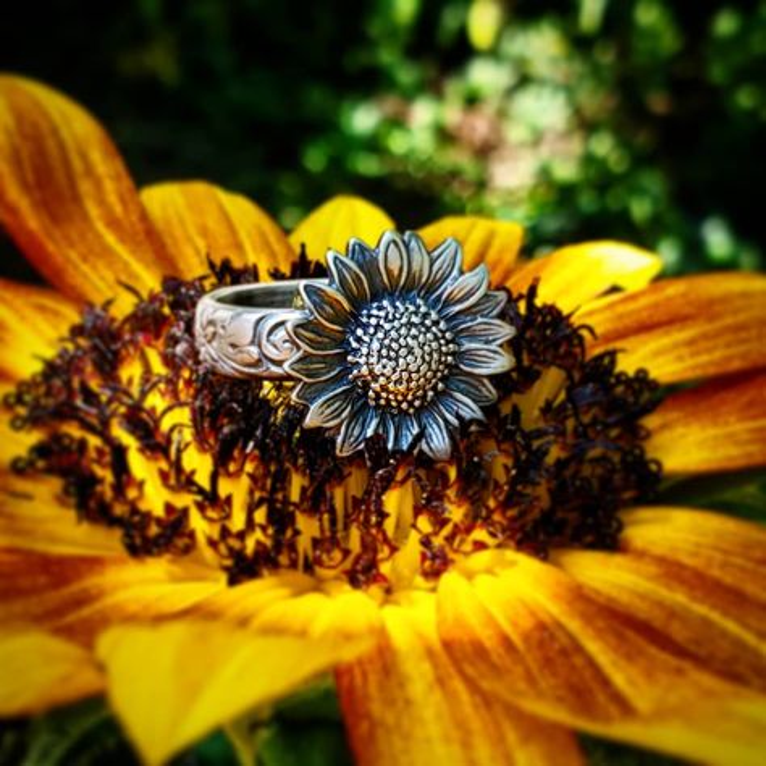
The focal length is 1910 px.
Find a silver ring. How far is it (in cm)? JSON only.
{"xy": [369, 341], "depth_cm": 14.7}
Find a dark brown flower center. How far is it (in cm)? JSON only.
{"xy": [293, 475], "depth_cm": 14.5}
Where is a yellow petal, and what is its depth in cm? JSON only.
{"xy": [587, 272], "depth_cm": 17.5}
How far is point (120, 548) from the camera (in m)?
0.145
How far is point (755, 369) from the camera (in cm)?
16.3
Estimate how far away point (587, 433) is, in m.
0.151
